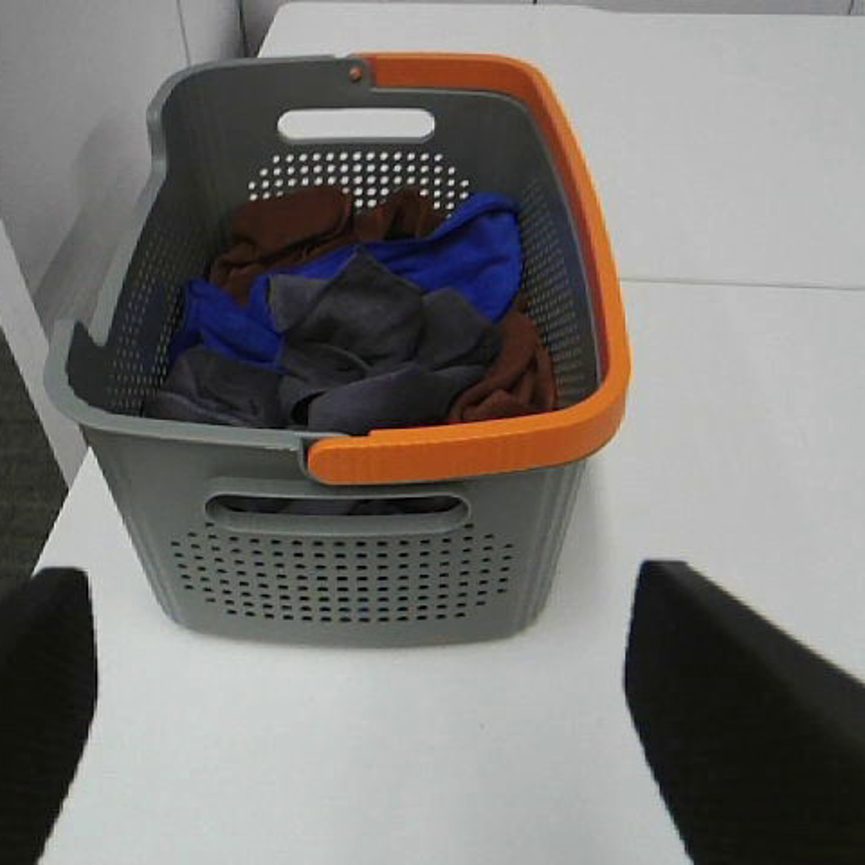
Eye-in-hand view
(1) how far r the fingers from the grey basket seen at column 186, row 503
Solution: About 299 millimetres
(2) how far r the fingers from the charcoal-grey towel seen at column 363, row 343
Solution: About 409 millimetres
